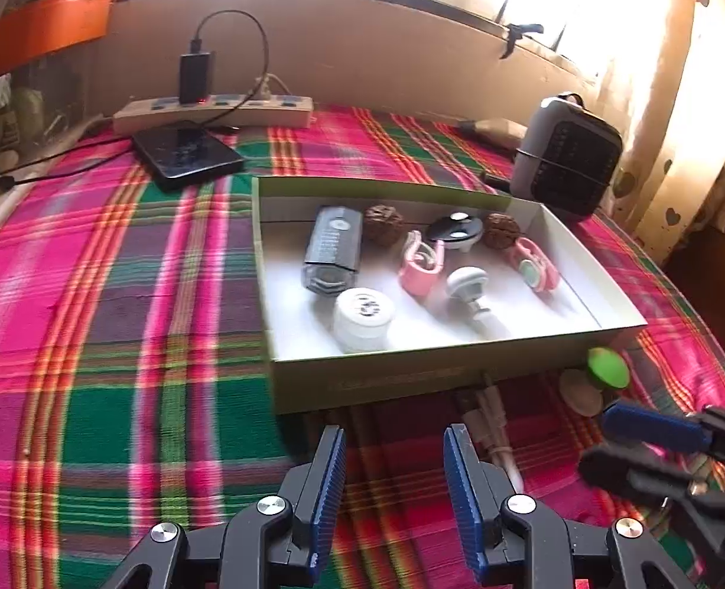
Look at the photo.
what depth is the spot at (459, 277) at roughly 20 cm
Tell me how far into the scene the spot at (444, 514) sits, measured from the camera. roughly 12 cm
depth check: the spot at (213, 553) vs the spot at (489, 414), which is farther the spot at (489, 414)
Is the spot at (166, 329) nearer than 30 cm to the camera or not? yes
Who's farther from the camera here, the spot at (279, 66) or the spot at (479, 449)? the spot at (279, 66)
distance from the spot at (459, 277) to the spot at (444, 514)? roughly 13 cm
